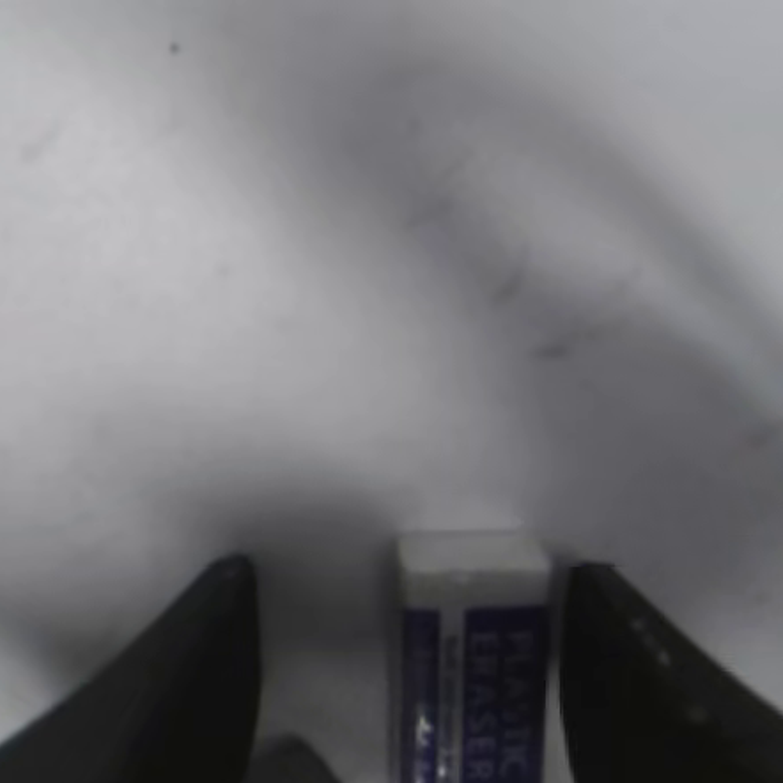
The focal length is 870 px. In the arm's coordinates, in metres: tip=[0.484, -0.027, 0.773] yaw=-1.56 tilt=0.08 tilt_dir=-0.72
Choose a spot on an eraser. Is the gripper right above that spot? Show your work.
Eraser: pixel (470, 700)
Where the gripper would land: (408, 647)
Gap right in the picture ≈ 0.009 m
Gap up in the picture ≈ -0.006 m
Picture right, in the arm's axes = (cos(yaw), sin(yaw)) = (cos(-1.56), sin(-1.56)) = (0.011, -1.000)
Picture up, in the arm's axes = (-sin(yaw), cos(yaw)) = (1.000, 0.011)
Move = gap right · picture right + gap up · picture up = 0.009 · (0.011, -1.000) + (-0.006) · (1.000, 0.011) = (-0.006, -0.009) m
Target = tip + move = (0.484, -0.027) + (-0.006, -0.009) = (0.478, -0.036) m
Length of the move = √((-0.006)² + (-0.009)²) = 0.011 m
Lined up (within 0.02 m)? 0.011 < 0.02, so yes
